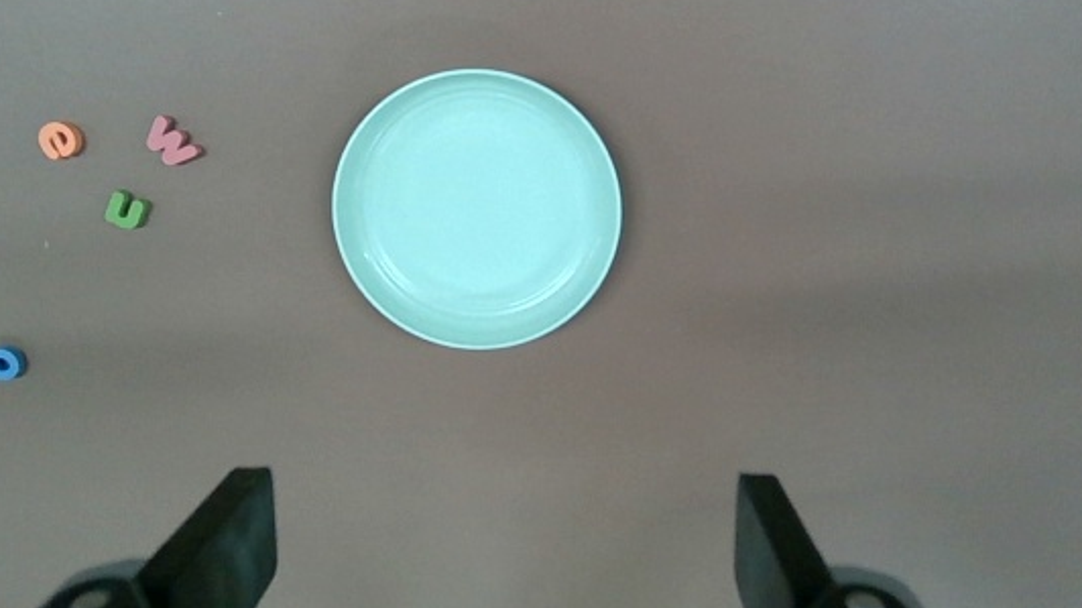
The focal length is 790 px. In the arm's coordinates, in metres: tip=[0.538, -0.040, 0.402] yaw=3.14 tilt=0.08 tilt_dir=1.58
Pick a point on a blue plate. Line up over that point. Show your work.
Blue plate: pixel (474, 186)
Spot straight below the gripper: (542, 179)
Error right in the image ≈ -0.048 m
Error up in the image ≈ -0.004 m
Image right, in the arm's axes = (cos(yaw), sin(yaw)) = (cos(3.14), sin(3.14)) = (-1.000, 0.002)
Image up, in the arm's axes = (-sin(yaw), cos(yaw)) = (-0.002, -1.000)
Move = error right · image right + error up · image up = -0.048 · (-1.000, 0.002) + (-0.004) · (-0.002, -1.000) = (0.048, 0.004) m
Goal = tip + move = (0.538, -0.040) + (0.048, 0.004) = (0.586, -0.036) m
Length of the move = √(0.048² + 0.004²) = 0.048 m
Already lined up (within 0.02 m)? 0.048 ≥ 0.02, so no
